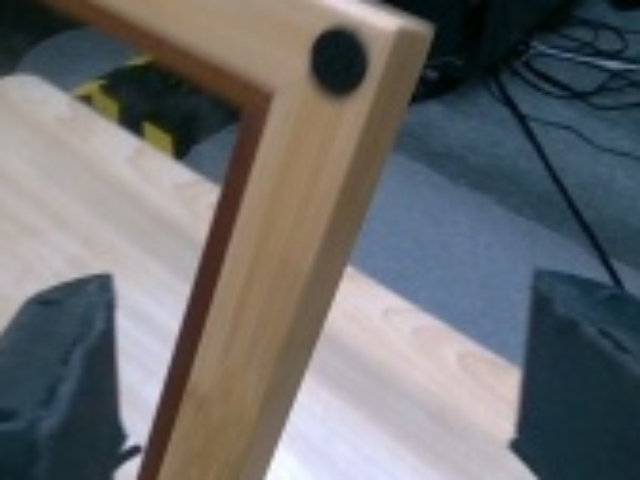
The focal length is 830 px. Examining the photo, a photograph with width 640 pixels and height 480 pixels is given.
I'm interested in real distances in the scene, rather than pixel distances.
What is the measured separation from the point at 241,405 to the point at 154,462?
3.0cm

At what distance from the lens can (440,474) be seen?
1.265ft

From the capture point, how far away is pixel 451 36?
1.64 m

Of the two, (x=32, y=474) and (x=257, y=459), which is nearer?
(x=32, y=474)

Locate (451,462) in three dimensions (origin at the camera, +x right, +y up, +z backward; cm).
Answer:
(6.1, -10.5, -39.1)

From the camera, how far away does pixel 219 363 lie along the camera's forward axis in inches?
6.15

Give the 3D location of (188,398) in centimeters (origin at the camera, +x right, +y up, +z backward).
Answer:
(-2.6, -3.2, -16.2)

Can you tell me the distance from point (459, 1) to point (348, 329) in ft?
4.13

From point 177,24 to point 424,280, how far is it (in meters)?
1.24

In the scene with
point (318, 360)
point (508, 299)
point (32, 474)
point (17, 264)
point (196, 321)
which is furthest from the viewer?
point (508, 299)

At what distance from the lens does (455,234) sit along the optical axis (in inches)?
57.20

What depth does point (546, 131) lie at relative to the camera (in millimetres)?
1685

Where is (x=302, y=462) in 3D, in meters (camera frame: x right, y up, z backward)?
(-0.008, -0.105, -0.386)

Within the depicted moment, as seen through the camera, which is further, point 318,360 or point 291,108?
point 318,360

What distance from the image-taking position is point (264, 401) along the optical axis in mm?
153

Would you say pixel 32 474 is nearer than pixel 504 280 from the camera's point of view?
Yes

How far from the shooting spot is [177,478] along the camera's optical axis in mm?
167

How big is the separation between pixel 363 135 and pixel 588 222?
1.43 metres

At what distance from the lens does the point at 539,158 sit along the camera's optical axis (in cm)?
161.6

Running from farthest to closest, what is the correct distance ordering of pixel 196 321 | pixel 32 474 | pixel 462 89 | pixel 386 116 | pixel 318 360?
pixel 462 89
pixel 318 360
pixel 196 321
pixel 386 116
pixel 32 474

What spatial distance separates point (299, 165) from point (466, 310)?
1215 mm

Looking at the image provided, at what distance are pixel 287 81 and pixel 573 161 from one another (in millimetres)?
1555

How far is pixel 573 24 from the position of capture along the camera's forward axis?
1.99 metres
